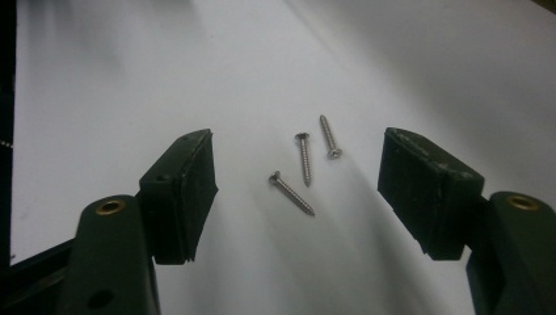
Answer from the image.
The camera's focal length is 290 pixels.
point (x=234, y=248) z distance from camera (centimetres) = 11.7
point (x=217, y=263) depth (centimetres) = 11.5
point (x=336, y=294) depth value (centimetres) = 10.3
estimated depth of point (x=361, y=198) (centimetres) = 11.8
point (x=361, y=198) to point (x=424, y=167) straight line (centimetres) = 4.3
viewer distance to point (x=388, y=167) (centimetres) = 9.7
